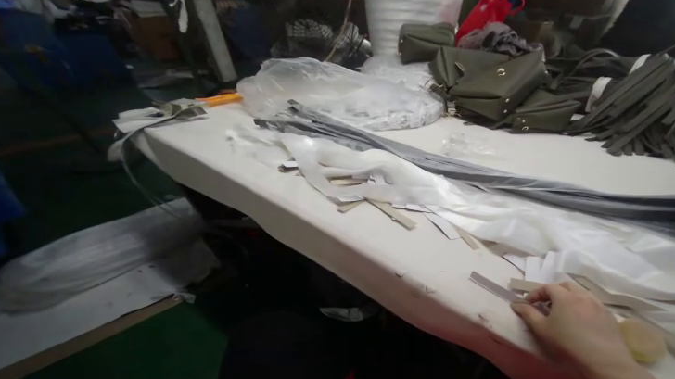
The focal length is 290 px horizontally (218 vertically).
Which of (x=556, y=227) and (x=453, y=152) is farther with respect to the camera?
(x=453, y=152)

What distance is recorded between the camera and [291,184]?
0.618 metres

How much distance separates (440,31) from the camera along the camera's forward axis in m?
1.097

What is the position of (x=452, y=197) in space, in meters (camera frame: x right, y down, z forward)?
(0.210, 0.019, 0.509)

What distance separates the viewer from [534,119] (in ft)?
2.552

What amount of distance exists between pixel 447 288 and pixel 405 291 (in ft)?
0.213

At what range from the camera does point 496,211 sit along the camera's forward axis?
481mm

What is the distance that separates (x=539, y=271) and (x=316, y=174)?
459 millimetres

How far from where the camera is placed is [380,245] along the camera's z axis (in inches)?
17.45

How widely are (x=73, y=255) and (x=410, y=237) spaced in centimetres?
137.3

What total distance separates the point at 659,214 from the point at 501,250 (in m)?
0.323

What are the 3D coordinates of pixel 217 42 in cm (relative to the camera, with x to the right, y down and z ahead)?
(-33.8, -56.1, 103.6)

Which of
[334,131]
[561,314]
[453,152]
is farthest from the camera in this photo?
[334,131]

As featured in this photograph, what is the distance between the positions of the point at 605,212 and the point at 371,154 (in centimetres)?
47.5

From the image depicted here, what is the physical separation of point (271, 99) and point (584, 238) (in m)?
0.869

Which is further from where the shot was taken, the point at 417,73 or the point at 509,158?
the point at 417,73

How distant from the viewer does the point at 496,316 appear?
1.028ft

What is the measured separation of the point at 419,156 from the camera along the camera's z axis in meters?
0.661

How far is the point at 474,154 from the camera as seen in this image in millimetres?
671

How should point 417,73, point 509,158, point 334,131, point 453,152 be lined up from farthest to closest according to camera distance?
point 417,73 → point 334,131 → point 453,152 → point 509,158

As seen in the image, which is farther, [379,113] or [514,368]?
[379,113]

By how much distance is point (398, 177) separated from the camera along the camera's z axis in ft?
1.833

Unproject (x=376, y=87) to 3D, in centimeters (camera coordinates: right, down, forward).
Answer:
(11.3, -36.2, 85.6)
